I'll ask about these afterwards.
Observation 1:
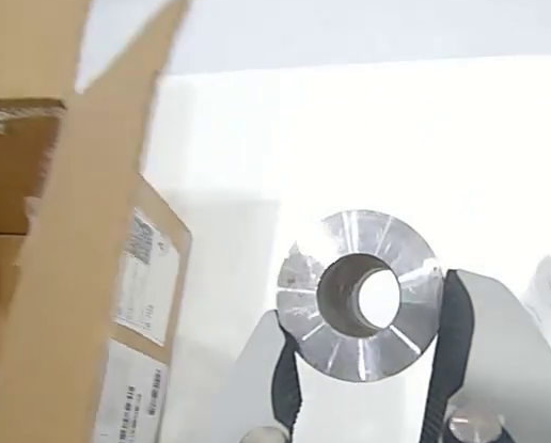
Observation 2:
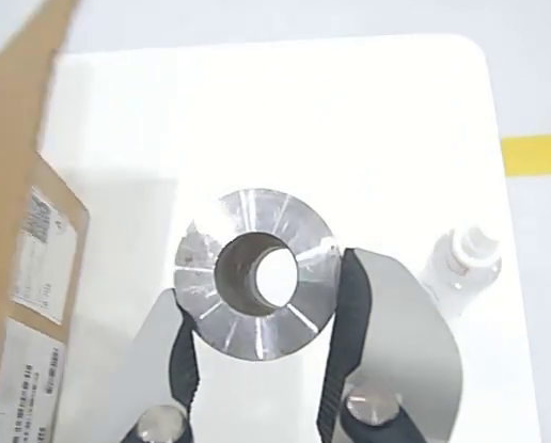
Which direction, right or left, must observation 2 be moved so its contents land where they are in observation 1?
Right.
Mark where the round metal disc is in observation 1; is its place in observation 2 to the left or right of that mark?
Left.
